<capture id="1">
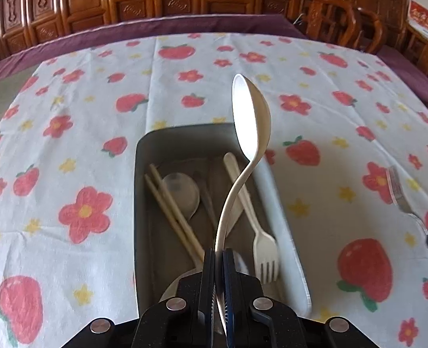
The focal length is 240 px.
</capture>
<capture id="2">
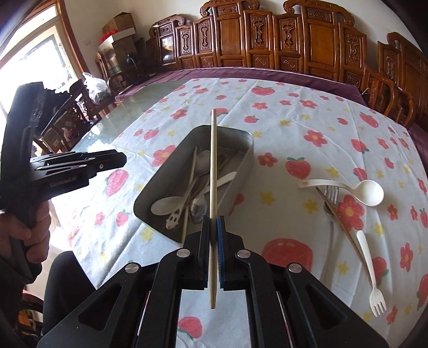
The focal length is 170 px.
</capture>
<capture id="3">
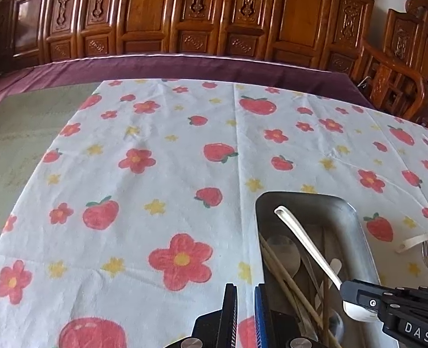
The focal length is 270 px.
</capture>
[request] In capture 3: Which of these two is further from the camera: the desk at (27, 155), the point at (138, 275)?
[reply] The desk at (27, 155).
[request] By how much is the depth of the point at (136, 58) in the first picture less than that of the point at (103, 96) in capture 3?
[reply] 10 centimeters.
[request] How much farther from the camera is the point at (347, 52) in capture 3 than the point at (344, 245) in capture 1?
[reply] 89 centimeters.
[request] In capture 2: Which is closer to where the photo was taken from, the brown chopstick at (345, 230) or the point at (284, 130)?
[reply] The brown chopstick at (345, 230).
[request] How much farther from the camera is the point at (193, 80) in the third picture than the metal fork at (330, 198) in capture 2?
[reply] 42 centimeters.
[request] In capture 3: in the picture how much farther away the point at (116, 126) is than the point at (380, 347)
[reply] 29 centimeters.
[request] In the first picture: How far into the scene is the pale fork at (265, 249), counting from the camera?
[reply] 21 centimeters.
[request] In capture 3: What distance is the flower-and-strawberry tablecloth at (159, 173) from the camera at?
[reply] 38 centimeters.
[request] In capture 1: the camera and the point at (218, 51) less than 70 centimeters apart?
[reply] Yes.
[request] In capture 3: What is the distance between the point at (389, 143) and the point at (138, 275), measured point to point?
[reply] 57 centimeters.
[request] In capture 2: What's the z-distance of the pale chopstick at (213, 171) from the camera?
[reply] 15 centimeters.
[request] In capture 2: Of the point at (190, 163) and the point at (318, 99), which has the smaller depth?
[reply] The point at (190, 163).
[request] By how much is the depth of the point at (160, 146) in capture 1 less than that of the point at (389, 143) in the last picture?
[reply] 26 centimeters.
